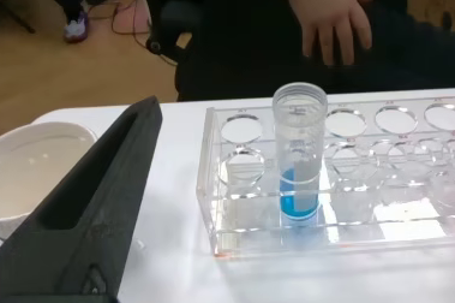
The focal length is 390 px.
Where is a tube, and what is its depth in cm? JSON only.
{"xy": [299, 158], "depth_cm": 22.7}
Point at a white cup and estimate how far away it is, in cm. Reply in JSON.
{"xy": [19, 182], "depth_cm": 23.8}
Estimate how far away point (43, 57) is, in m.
1.783
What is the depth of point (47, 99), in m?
1.561
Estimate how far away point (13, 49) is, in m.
1.830
